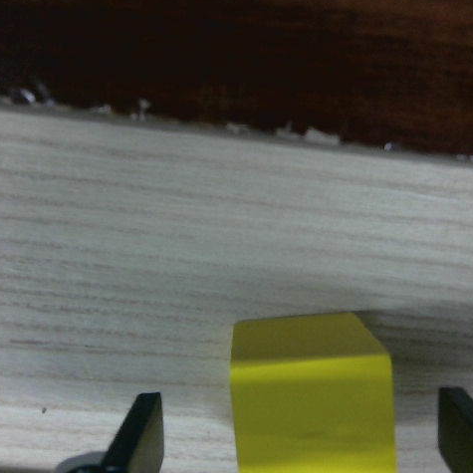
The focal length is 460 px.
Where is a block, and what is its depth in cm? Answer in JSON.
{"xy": [311, 375], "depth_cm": 14.6}
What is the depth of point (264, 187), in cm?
18.3
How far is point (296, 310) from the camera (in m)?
0.189
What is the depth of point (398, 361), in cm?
19.3
